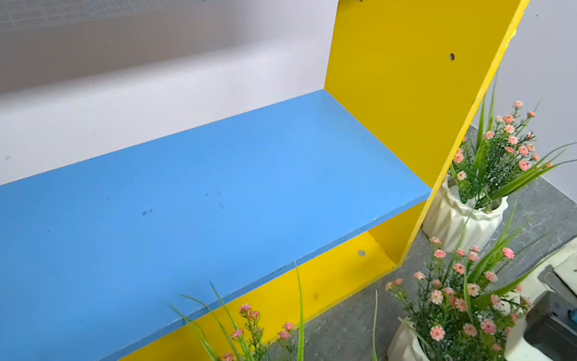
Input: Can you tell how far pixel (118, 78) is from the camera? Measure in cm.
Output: 55.0 centimeters
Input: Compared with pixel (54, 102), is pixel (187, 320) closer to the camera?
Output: yes
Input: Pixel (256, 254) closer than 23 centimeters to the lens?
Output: no
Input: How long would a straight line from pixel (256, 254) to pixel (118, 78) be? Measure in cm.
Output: 36.2 centimeters
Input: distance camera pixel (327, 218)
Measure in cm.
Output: 37.2 centimeters
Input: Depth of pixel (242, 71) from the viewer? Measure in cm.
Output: 66.1 centimeters
